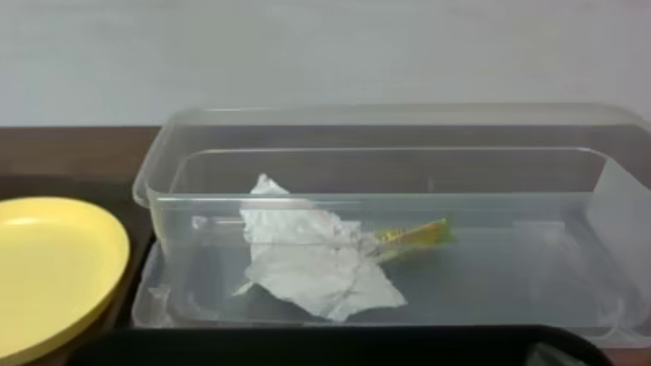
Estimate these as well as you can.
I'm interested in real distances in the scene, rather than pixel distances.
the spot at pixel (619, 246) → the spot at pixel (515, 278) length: 65 millimeters.
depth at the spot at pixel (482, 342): 285 millimeters.
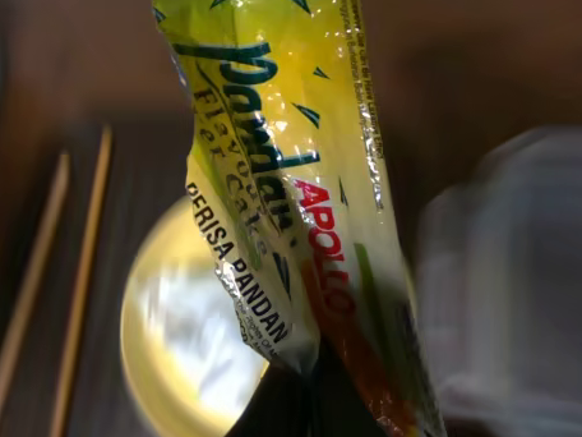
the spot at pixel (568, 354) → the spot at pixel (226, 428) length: 214 millimeters.
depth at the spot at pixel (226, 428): 264 millimeters.
